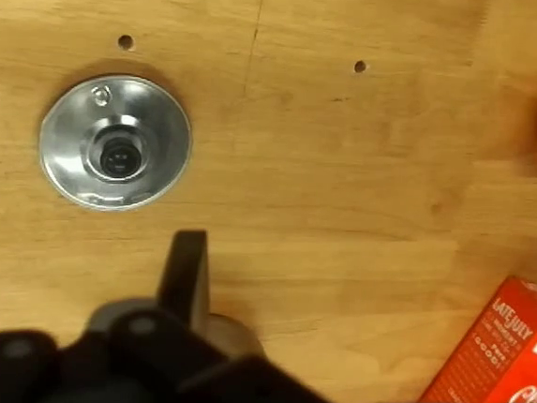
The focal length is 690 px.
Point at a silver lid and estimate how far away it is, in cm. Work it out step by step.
Pixel: (114, 141)
Edge pixels: (38, 142), (190, 142)
Apparent size = 190 − 38 = 152 px
Actual size ≈ 9.3 cm
Depth = focal length × actual size / apparent size = 690 × 9.3 / 152 = 42.2 cm
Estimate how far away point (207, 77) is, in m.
0.441
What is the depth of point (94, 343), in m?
0.117
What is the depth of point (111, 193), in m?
0.448
